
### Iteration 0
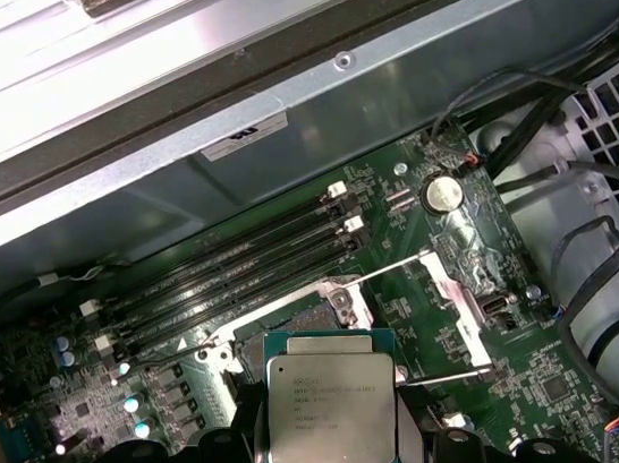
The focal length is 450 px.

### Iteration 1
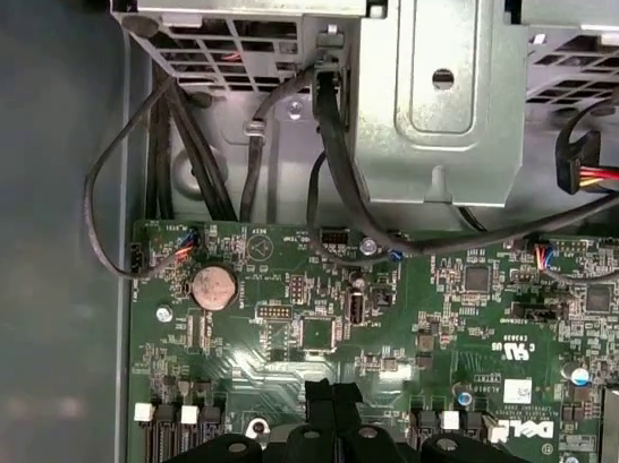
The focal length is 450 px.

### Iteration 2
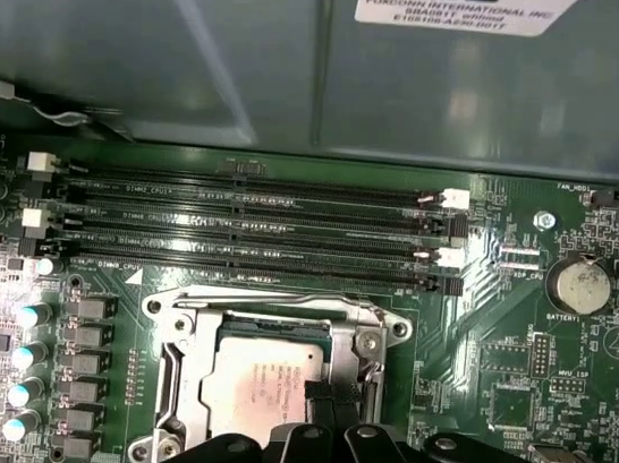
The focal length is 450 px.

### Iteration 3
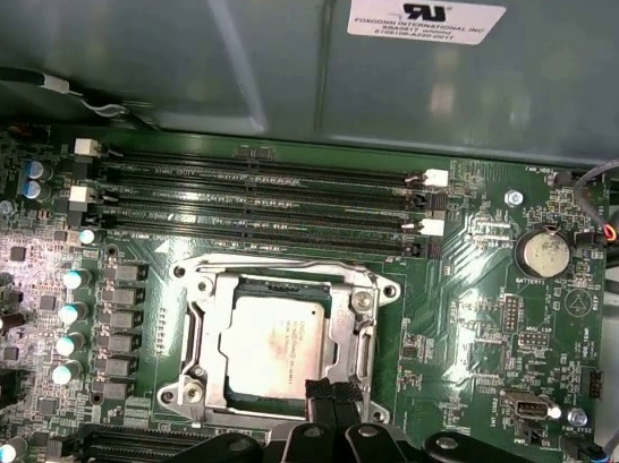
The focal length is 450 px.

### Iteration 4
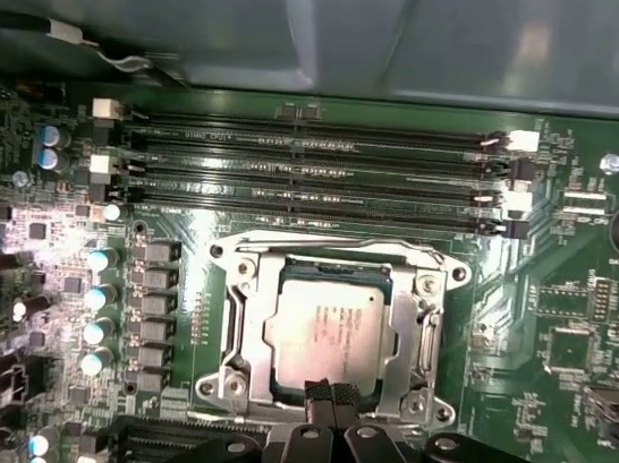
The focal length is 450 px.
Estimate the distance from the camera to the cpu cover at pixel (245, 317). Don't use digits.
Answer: Seventeen centimetres.
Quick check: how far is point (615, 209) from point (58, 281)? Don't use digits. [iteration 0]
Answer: Thirty-one centimetres.
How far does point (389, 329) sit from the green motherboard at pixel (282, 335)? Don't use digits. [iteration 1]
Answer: Five centimetres.
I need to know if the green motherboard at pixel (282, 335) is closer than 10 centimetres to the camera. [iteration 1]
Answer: No.
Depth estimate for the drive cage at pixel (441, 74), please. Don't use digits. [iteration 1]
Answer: Thirteen centimetres.
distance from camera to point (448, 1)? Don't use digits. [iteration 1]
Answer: Thirteen centimetres.
